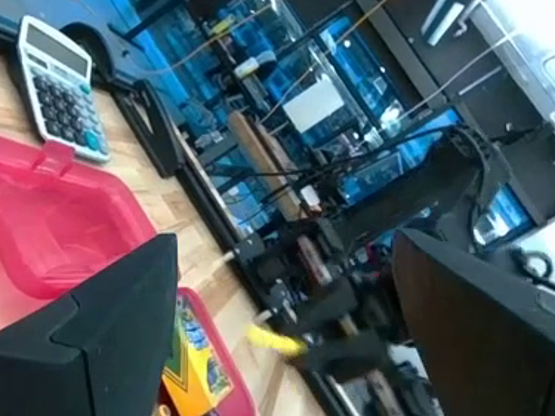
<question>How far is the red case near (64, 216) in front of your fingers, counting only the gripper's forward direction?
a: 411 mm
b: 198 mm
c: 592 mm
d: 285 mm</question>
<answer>d</answer>
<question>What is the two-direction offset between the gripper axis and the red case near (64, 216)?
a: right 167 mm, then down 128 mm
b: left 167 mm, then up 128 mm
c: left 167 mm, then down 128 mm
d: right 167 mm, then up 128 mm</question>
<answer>c</answer>
